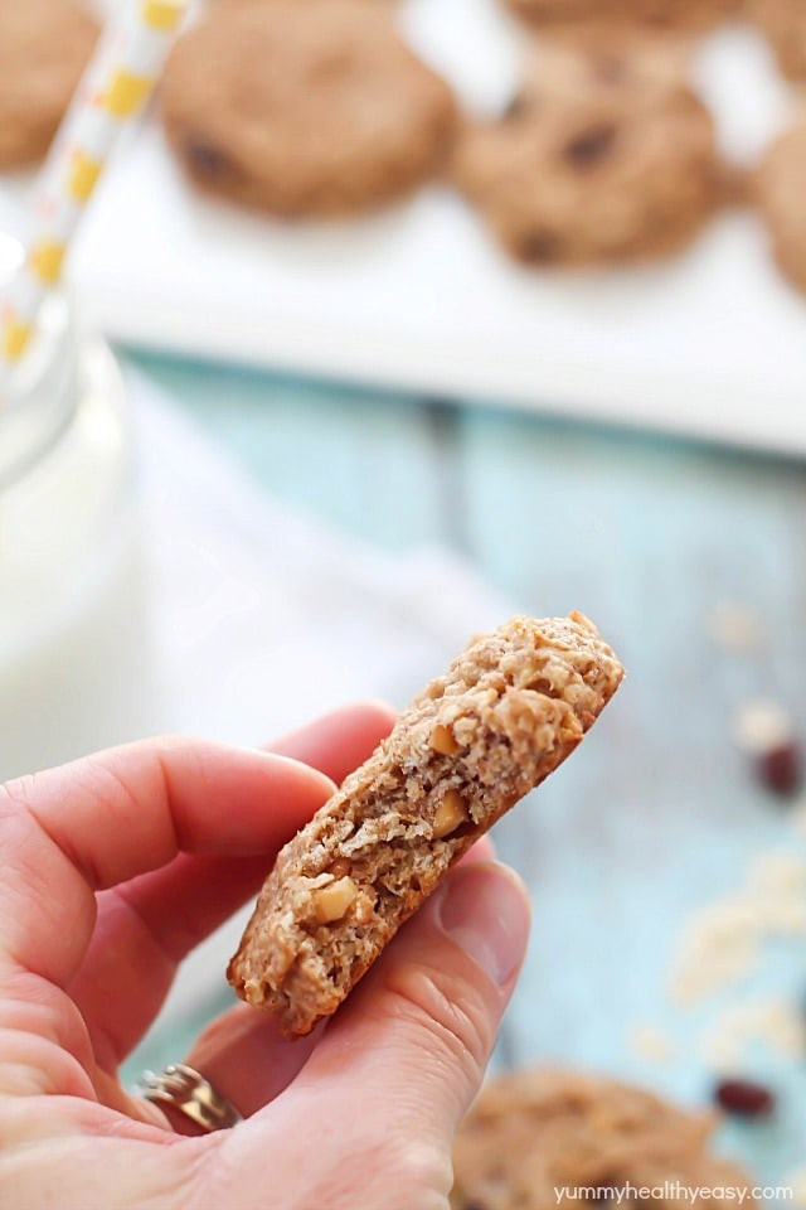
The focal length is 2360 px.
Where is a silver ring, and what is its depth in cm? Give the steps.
Pixel: (189, 1097)
Edges: (142, 1073), (242, 1121)
Span in the image = sqrt((242 - 142)^2 + (1121 - 1073)^2) = 111 px
Real span: about 1.8 cm
Depth = focal length * real span / span in the image = 2360 * 1.8 / 111 = 38.3 cm
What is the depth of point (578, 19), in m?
0.696
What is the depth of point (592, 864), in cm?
52.0
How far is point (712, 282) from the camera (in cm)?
63.0
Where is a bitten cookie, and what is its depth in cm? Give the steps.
Pixel: (417, 811)
Edges: (247, 1000), (587, 622)
Span in the image = sqrt((587 - 247)^2 + (1000 - 622)^2) = 508 px
Real span: about 7.1 cm
Depth = focal length * real span / span in the image = 2360 * 7.1 / 508 = 33.0 cm
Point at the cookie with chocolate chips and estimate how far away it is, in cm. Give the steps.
Pixel: (595, 158)
Edges: (469, 198), (708, 117)
Span in the image = sqrt((708 - 469)^2 + (198 - 117)^2) = 252 px
Real span: about 6.7 cm
Depth = focal length * real span / span in the image = 2360 * 6.7 / 252 = 62.7 cm
